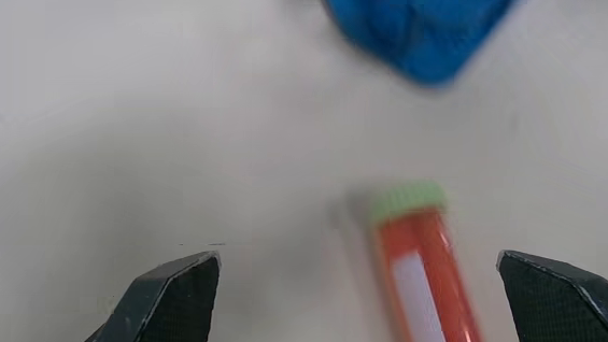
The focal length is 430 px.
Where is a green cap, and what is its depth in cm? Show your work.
Location: (410, 196)
Opposite edges: (371, 208), (442, 191)
Size in pixels = √((442 - 371)² + (208 - 191)²) = 73 px
Physical size ≈ 3.4 cm
Distance from the camera = focal length × physical size / size in pixels = 430 × 3.4 / 73 = 20.0 cm
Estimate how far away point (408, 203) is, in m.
0.18
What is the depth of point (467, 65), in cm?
21.9
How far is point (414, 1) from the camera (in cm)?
18.2
